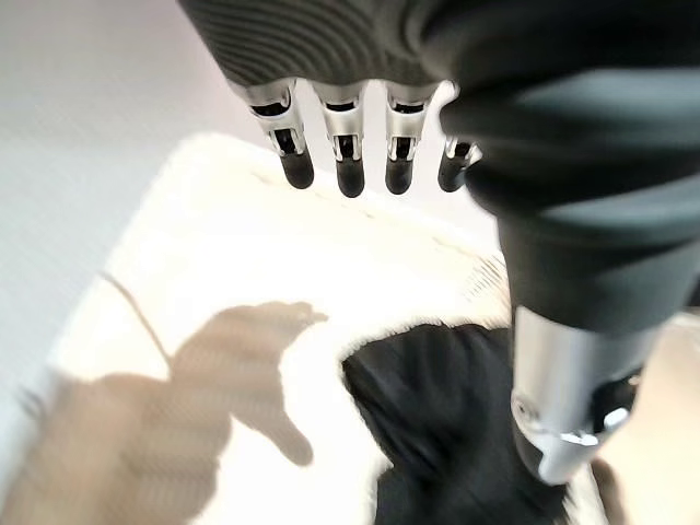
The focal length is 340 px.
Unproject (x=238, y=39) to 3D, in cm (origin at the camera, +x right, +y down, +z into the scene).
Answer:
(-2.6, -5.3, 7.4)

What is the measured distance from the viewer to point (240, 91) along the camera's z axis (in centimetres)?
9.7

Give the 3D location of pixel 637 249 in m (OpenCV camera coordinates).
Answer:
(0.046, -0.005, 0.056)

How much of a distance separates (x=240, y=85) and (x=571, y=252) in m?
0.091

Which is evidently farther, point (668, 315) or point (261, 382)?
point (261, 382)

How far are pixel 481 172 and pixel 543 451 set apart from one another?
0.291 ft

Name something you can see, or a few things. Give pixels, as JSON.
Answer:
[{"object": "black garment", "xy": [447, 416]}]

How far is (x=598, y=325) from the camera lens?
0.222 feet

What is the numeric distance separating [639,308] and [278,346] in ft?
0.805

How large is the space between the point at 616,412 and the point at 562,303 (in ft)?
0.143

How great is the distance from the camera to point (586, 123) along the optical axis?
46 mm

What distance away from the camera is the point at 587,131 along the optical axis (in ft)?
0.154

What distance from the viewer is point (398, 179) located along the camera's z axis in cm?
17.8

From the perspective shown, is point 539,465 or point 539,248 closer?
point 539,248

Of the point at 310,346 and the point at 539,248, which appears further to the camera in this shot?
the point at 310,346

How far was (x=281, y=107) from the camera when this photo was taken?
0.122m

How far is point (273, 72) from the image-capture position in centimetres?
8.3

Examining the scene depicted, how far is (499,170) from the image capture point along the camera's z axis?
0.201ft
